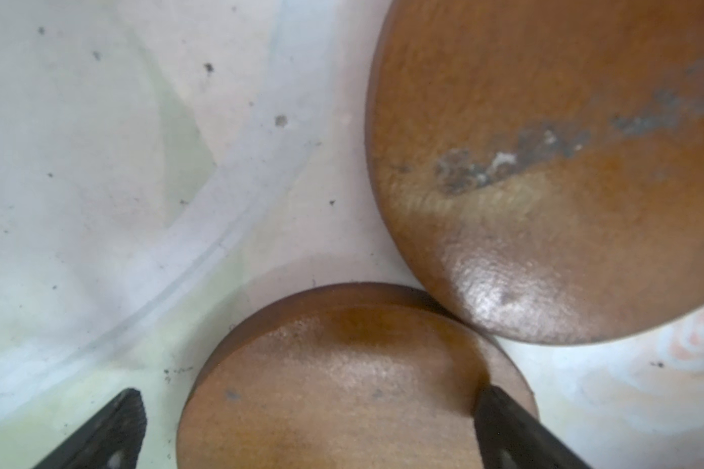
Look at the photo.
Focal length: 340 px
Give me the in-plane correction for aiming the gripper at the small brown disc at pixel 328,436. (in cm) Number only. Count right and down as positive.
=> (+0.5, +1.1)
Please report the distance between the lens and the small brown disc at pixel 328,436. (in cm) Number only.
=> 10.1
